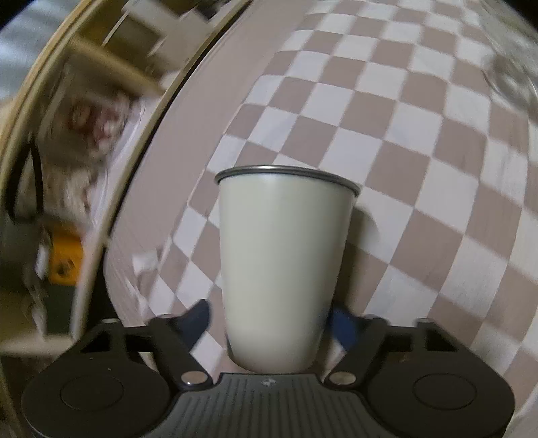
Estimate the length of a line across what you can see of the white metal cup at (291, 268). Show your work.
True span ≈ 5.9 cm
Endpoints: (221, 271), (340, 266)
Apparent span = sqrt((340 - 221)^2 + (271 - 266)^2) = 119 px
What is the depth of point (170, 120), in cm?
39.0
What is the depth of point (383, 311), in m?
0.140
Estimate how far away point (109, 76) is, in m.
0.344
